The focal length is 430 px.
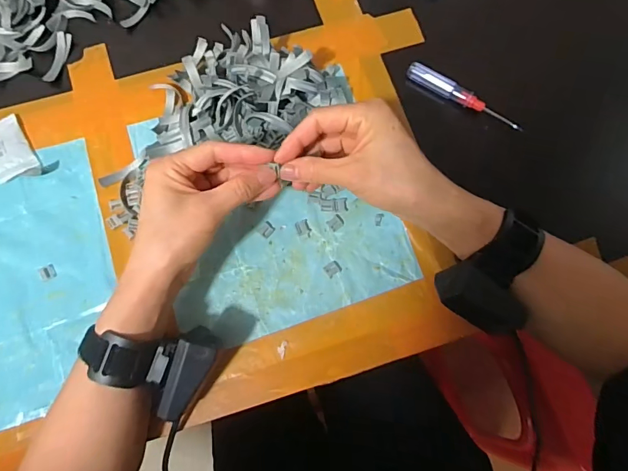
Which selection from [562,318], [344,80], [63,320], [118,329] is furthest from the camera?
[344,80]

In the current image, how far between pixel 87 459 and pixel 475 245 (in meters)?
0.32

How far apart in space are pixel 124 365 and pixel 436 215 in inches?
9.65

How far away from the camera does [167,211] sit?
306mm

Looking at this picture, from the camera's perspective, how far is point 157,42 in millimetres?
478

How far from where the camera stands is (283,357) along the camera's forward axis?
1.217 ft

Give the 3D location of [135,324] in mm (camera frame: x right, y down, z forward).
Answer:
(-127, 63, 308)

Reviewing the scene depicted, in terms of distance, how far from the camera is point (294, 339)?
1.228ft

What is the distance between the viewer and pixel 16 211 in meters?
0.41

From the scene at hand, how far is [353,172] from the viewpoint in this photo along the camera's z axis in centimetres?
31.4

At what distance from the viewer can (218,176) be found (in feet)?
1.15

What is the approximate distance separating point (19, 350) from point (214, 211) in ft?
0.74

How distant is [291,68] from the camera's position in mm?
395

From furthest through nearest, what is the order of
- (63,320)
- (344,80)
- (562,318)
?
(344,80)
(63,320)
(562,318)

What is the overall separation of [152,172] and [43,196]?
17.3 centimetres

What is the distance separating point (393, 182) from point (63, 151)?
0.32m

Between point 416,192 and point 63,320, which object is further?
point 63,320

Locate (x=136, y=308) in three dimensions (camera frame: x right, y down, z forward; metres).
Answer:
(-0.125, 0.052, 0.306)

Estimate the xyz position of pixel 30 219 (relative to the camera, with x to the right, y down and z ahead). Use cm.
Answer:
(-26.6, -1.5, 40.5)

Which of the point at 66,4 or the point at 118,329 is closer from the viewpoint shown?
the point at 118,329

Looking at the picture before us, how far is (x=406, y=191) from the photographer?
0.31 metres

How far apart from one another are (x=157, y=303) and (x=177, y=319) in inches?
2.71

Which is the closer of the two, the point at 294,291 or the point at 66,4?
the point at 294,291
